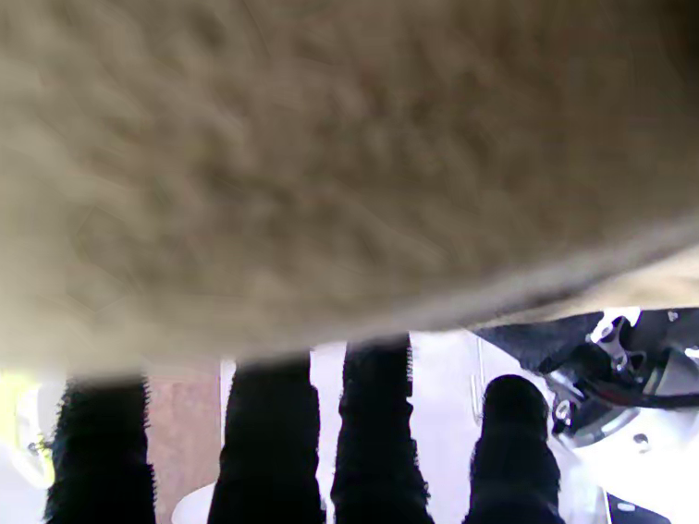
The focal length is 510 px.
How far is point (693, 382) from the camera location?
8.78 inches

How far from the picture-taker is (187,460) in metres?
0.554

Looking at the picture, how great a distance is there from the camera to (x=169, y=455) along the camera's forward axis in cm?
54.9

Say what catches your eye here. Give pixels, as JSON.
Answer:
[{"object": "brown cloth", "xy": [261, 113]}]

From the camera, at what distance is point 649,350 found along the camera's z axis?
234 mm

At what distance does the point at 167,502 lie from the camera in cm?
53.3
